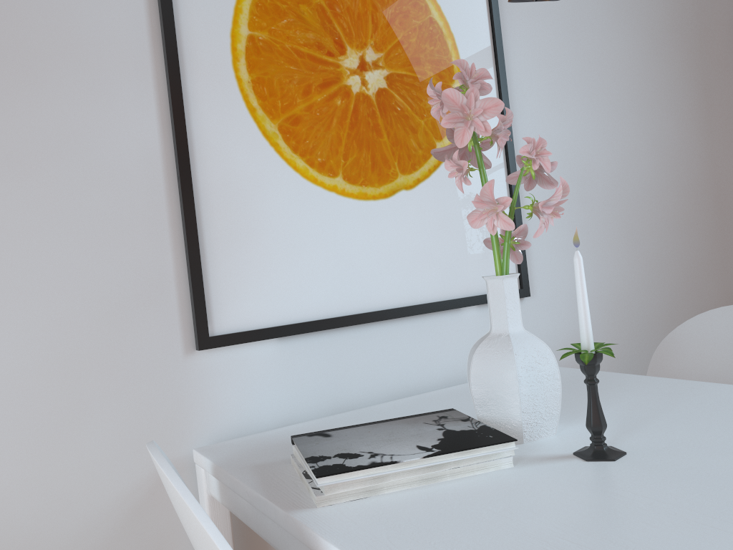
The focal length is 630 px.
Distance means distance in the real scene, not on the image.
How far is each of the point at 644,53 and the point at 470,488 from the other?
1518mm

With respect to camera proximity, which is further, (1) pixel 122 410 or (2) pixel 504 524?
(1) pixel 122 410

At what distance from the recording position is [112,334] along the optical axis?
105 centimetres

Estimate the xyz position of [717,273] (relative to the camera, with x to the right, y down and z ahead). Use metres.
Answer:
(1.11, 0.02, 1.91)

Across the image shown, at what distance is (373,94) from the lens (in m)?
1.32

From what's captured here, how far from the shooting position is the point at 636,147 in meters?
1.75

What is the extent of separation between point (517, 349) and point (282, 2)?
2.61ft

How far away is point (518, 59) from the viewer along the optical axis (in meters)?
1.54

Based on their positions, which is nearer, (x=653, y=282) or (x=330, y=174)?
(x=330, y=174)

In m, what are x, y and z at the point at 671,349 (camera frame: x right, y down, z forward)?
(0.77, 0.19, 1.52)

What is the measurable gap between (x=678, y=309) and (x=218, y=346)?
135cm

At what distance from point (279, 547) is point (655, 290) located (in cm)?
137

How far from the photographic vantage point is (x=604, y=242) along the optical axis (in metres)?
1.66

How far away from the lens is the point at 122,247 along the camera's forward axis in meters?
1.06

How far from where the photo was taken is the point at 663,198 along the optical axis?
5.90ft

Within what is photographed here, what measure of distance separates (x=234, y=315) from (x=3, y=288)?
371 mm

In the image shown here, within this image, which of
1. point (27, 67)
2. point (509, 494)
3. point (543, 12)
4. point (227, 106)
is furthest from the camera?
point (543, 12)

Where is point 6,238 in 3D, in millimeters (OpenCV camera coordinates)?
(-527, -46, 980)

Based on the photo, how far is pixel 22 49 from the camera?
101 centimetres

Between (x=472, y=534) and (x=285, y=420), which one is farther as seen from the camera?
(x=285, y=420)

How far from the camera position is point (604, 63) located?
1.70 meters

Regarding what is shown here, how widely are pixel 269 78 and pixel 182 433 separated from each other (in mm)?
669

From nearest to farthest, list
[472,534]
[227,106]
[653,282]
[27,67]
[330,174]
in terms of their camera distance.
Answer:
1. [472,534]
2. [27,67]
3. [227,106]
4. [330,174]
5. [653,282]
